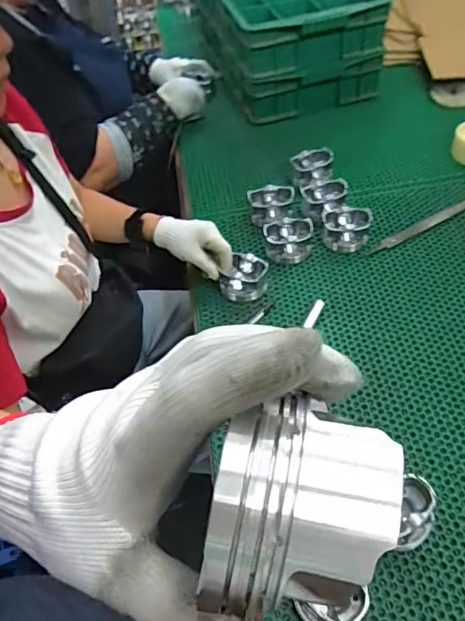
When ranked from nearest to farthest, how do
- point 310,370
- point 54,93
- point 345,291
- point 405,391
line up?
point 310,370 → point 405,391 → point 345,291 → point 54,93

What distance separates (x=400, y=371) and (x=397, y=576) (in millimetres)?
291

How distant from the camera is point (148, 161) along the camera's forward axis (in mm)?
1052

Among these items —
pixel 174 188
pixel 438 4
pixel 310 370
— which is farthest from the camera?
pixel 438 4

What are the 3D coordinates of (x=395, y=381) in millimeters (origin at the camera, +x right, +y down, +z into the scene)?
(240, 107, 697)

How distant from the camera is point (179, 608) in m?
0.16

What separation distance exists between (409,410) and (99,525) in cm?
57.7

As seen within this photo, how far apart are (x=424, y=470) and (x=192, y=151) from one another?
84.9 cm

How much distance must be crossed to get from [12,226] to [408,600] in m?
0.63

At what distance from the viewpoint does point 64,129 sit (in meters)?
0.96

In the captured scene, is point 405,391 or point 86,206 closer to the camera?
point 405,391

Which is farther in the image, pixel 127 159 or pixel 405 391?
pixel 127 159

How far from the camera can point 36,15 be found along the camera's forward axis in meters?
1.05

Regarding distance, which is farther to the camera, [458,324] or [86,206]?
[86,206]

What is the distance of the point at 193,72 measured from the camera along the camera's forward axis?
1.24 meters

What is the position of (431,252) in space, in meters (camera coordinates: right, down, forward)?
(0.345, -0.096, 0.843)

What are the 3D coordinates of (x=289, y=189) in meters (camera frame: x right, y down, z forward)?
(0.106, -0.212, 0.909)

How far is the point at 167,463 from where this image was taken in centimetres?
15.0

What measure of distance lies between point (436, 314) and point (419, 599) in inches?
16.80

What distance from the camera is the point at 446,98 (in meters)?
1.12

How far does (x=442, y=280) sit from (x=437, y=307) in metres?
0.06

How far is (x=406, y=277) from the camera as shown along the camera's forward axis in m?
0.82

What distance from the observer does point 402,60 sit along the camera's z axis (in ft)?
4.09
